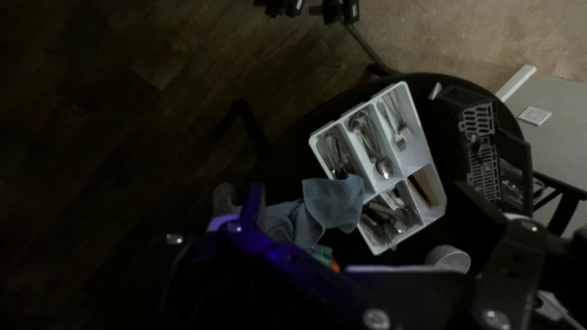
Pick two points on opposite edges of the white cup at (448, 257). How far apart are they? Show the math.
Real span ≈ 17.4 cm
Edges: (426, 254), (471, 261)
Span in pixels = sqrt((471 - 426)^2 + (261 - 254)^2) = 46 px
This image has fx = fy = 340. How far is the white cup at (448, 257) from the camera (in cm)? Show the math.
Depth = focal length * real span / span in pixels = 340 * 17.4 / 46 = 128.6 cm
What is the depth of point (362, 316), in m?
0.070
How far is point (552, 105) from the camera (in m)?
1.432
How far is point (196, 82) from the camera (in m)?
1.270
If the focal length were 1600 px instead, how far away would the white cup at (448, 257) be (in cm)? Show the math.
Depth = focal length * real span / span in pixels = 1600 * 17.4 / 46 = 605.2 cm
